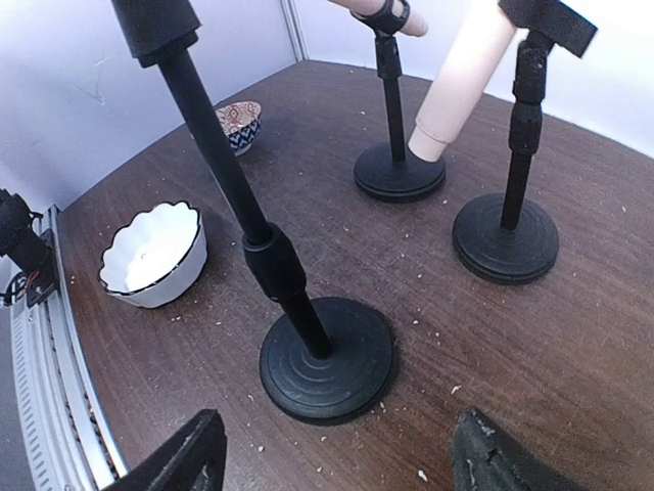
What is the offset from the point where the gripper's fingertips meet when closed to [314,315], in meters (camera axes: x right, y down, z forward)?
(-0.013, -0.010, 0.118)

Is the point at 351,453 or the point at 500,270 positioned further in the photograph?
the point at 500,270

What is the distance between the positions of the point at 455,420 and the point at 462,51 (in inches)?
9.66

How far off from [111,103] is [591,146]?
0.883 m

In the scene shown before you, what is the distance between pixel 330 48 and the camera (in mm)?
773

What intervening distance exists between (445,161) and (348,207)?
0.129m

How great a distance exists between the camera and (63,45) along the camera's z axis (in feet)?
1.523

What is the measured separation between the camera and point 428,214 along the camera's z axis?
0.358 m

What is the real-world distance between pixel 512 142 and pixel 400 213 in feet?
0.518

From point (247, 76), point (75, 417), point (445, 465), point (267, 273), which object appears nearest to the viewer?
point (267, 273)

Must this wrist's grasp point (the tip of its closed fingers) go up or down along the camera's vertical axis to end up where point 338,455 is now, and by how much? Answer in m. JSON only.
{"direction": "down", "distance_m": 0.097}

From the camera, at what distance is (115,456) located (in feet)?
0.754

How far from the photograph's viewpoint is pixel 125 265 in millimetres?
374

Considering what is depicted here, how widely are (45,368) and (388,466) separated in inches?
15.78

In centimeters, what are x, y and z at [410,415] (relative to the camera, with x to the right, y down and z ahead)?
(5.7, 12.5, 22.6)

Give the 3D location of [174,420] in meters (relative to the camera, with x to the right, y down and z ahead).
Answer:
(-0.136, 0.153, 0.251)

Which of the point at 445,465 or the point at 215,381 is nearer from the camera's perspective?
the point at 445,465

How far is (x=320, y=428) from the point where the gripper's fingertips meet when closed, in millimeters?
163

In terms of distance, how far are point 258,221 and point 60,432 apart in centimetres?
33.8

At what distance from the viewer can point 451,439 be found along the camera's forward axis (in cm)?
20.7

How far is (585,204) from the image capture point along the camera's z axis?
12.71 inches

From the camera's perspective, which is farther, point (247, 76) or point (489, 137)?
point (247, 76)

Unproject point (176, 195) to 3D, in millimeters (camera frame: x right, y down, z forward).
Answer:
(-234, -71, 484)

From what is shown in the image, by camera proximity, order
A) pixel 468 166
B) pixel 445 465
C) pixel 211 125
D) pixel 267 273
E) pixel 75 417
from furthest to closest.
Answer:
pixel 468 166, pixel 75 417, pixel 445 465, pixel 267 273, pixel 211 125

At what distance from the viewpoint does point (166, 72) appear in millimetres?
91

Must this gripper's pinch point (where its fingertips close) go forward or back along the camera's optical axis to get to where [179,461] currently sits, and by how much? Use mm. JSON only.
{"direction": "back", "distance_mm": 28}

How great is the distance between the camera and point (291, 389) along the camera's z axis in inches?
9.55
